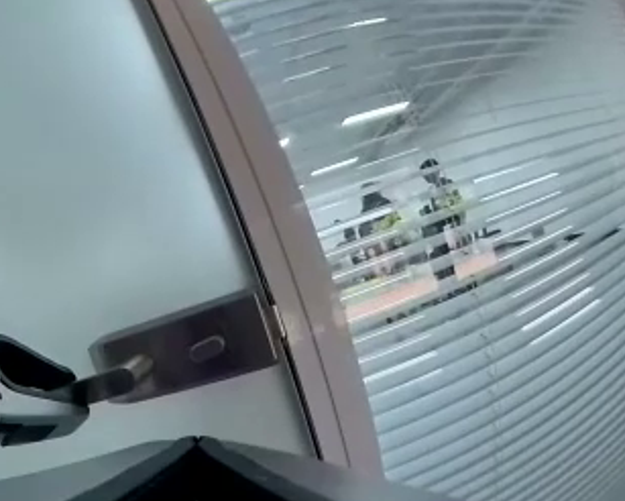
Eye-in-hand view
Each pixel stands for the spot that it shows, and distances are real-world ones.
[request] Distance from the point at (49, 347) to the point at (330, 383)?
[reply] 29.5 cm
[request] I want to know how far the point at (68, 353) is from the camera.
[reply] 24.1 cm
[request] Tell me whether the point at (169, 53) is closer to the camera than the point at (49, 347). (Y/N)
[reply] N
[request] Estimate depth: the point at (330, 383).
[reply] 25.9 cm
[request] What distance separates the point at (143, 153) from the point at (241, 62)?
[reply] 13.1 cm
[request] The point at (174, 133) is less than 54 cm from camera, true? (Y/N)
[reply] Y
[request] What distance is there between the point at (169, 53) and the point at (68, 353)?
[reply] 34.9 cm
